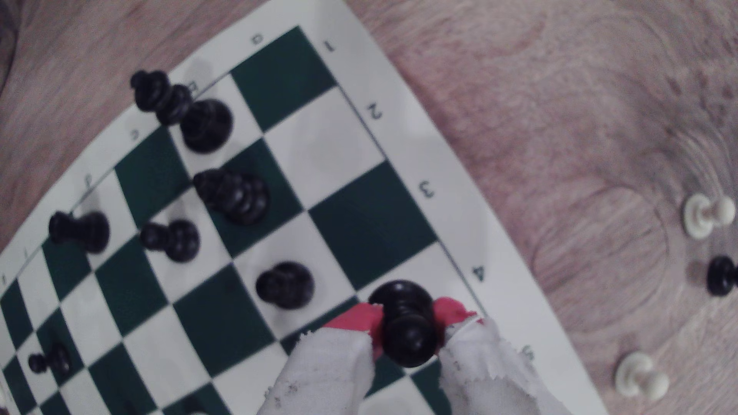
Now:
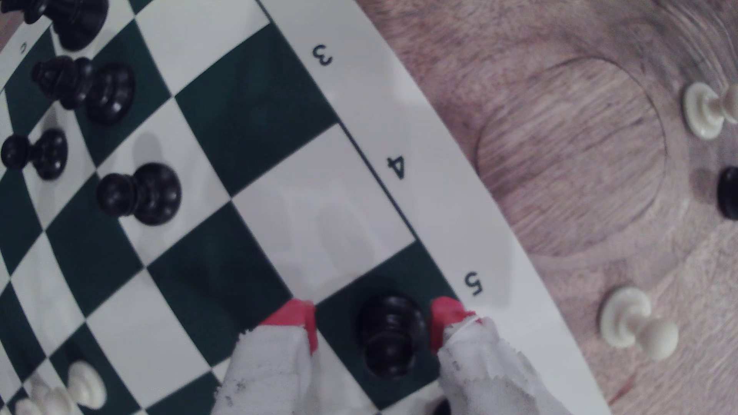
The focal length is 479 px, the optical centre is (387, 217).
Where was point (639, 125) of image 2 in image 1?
[648, 234]
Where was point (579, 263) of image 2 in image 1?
[601, 337]
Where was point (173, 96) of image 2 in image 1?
[306, 210]
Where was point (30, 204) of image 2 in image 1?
[154, 280]
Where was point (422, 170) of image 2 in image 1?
[496, 276]
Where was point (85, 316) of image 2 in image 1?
[212, 376]
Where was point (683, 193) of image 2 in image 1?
[680, 280]
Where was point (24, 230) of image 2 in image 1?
[145, 300]
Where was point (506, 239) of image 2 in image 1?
[551, 322]
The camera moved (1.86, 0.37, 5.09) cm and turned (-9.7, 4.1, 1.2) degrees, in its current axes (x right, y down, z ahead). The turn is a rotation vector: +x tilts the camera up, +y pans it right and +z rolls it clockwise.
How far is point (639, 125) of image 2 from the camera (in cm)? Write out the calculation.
In image 1: (648, 234)
Lens distortion: too large to triangulate
Depth ~ 11.9 cm
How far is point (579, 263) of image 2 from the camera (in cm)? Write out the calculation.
In image 1: (601, 337)
Lens distortion: too large to triangulate
Depth ~ 12.2 cm
